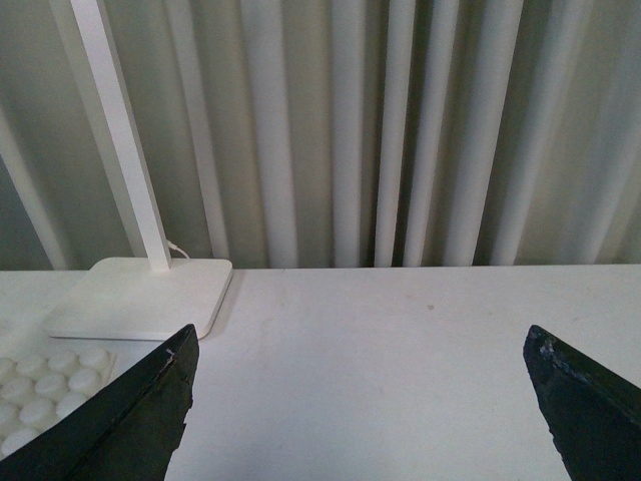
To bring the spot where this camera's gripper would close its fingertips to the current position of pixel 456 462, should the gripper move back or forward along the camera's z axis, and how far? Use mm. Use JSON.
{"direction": "forward", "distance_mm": 243}

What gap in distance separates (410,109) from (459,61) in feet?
0.269

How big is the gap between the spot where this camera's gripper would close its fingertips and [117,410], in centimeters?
5.4

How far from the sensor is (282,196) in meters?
0.586

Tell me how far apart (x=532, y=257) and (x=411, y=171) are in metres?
0.279

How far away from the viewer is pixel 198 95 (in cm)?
51.3

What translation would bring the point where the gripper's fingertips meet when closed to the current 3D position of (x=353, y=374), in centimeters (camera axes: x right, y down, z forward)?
(2.7, 11.7, 33.0)

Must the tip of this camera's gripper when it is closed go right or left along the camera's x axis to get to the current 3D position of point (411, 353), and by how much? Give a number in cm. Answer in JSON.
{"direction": "right", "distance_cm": 9.5}

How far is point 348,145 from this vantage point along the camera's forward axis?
21.69 inches

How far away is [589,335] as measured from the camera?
48.0cm

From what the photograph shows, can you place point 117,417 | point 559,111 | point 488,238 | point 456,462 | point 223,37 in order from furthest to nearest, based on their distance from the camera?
point 488,238
point 559,111
point 223,37
point 456,462
point 117,417

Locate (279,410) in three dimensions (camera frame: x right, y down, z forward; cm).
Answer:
(-4.0, 16.2, 39.2)

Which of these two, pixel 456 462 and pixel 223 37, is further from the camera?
pixel 223 37

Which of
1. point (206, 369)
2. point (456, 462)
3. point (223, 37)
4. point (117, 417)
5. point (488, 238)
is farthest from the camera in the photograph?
point (488, 238)

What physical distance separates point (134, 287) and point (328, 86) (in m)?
0.379

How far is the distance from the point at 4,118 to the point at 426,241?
2.073 ft

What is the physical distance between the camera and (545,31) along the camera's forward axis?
471 millimetres

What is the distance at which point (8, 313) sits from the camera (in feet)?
1.722

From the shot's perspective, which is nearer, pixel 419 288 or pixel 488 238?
pixel 419 288

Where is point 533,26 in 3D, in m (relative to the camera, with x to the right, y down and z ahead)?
(0.257, -0.265, 0.479)

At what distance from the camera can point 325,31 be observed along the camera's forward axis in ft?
1.626

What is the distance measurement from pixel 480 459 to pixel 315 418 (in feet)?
0.493

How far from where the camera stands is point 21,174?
0.579 m

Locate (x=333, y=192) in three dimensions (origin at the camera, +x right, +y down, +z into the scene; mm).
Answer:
(18, -80, 608)

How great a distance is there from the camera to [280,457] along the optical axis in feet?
1.149

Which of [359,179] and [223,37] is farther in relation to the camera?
[359,179]

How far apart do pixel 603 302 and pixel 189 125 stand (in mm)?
619
